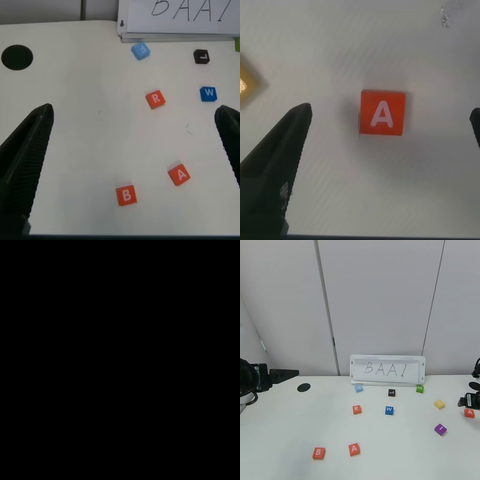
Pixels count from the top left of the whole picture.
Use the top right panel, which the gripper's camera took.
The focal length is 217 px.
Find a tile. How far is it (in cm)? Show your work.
Pixel: (383, 112)
Opposite edges: (361, 111), (404, 113)
Apparent size = sqrt((404 - 361)^2 + (113 - 111)^2) = 43 px
Real size ≈ 2.9 cm
Distance from the camera = focal length * real size / apparent size = 217 * 2.9 / 43 = 14.6 cm
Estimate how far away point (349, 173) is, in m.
0.168
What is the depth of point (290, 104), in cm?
15.5
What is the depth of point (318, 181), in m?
0.168
